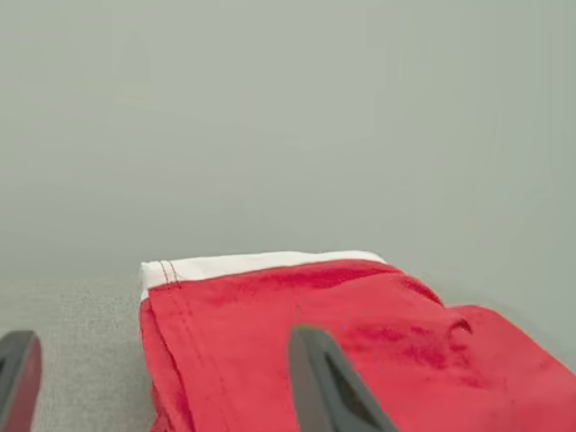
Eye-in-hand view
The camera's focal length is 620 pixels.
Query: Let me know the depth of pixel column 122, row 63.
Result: roughly 66.3 centimetres
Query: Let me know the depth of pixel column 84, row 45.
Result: roughly 64.5 centimetres
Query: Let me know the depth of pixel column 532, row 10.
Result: roughly 77.0 centimetres
